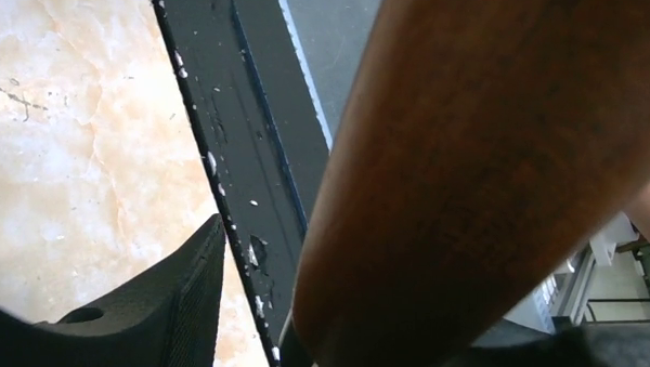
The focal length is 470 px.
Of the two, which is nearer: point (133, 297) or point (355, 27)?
point (133, 297)

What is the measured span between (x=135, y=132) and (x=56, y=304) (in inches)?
3.83

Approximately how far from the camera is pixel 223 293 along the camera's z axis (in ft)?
0.290

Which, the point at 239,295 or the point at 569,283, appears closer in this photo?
the point at 239,295

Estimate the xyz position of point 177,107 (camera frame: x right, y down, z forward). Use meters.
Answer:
(-0.090, -0.046, 0.276)

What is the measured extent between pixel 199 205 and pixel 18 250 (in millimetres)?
101

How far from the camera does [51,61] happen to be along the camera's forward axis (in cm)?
22.1

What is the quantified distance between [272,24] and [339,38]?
9.2 cm

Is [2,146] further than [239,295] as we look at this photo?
Yes

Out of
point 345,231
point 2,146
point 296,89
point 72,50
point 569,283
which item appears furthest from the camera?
point 569,283

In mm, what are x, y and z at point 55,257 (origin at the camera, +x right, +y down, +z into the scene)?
(-122, 34, 204)

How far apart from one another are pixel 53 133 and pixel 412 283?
0.680ft

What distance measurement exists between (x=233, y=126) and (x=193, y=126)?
0.031 meters

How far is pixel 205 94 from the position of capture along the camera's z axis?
0.966 ft

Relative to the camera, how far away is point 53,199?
0.209m

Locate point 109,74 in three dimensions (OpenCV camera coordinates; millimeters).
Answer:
(-118, -60, 245)

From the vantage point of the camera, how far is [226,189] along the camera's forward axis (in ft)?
0.956

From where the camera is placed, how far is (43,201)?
0.672 feet

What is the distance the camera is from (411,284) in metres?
0.070

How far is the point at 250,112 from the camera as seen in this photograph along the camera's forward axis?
12.72 inches

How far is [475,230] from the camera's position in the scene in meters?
0.063

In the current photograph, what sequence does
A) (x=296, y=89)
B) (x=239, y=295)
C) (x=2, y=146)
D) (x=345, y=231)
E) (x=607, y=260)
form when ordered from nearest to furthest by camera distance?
(x=345, y=231) → (x=239, y=295) → (x=2, y=146) → (x=296, y=89) → (x=607, y=260)

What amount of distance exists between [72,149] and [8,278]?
0.216 ft
